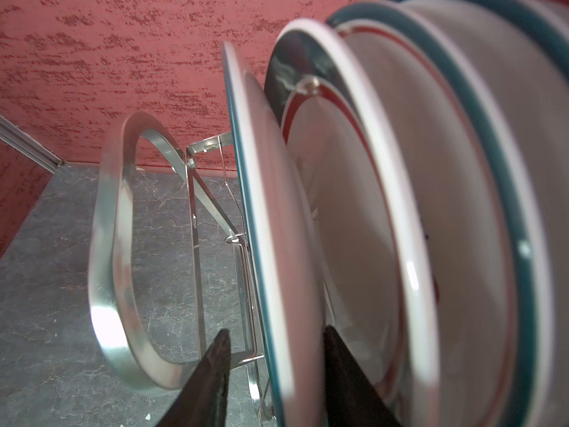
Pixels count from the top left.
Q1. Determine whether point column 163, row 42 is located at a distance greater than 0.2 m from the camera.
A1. yes

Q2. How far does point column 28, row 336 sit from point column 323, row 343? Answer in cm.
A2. They're about 71.4 cm apart.

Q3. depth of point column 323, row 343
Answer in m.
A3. Point column 323, row 343 sits about 0.084 m away.

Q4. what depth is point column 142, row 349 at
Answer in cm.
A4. About 10.0 cm.

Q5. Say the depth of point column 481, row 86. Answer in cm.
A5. Looks like 5.4 cm.

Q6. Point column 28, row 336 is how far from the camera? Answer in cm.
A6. Looks like 48.2 cm.

